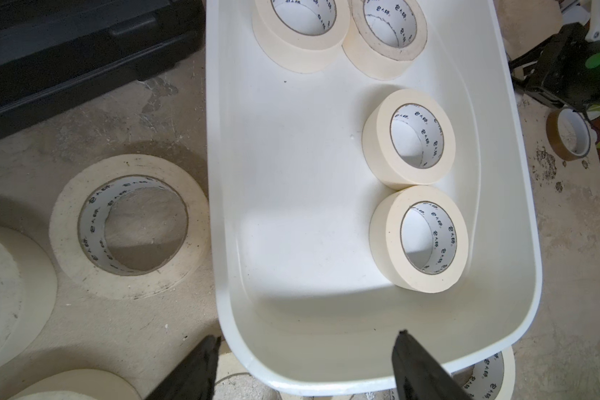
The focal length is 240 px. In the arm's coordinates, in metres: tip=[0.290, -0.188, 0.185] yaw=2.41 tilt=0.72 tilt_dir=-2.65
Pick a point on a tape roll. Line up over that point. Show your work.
Tape roll: pixel (120, 174)
Where the gripper would land: (265, 297)
Offset right in the image: about -0.129 m
Offset up in the image: about 0.100 m
Image right, in the arm's axes = (cos(yaw), sin(yaw)) = (cos(2.41), sin(2.41)) = (-0.744, 0.668)
Image up, in the arm's axes = (-sin(yaw), cos(yaw)) = (-0.668, -0.744)
Move = offset right * image right + offset up * image up = -0.129 * (-0.744, 0.668) + 0.100 * (-0.668, -0.744) = (0.029, -0.161) m
Target = tip + move = (0.290, -0.188) + (0.029, -0.161) = (0.319, -0.349) m
Distance to move = sqrt(0.029^2 + (-0.161)^2) = 0.164 m
Lined up to begin with (within 0.02 m)? 0.164 >= 0.02, so no
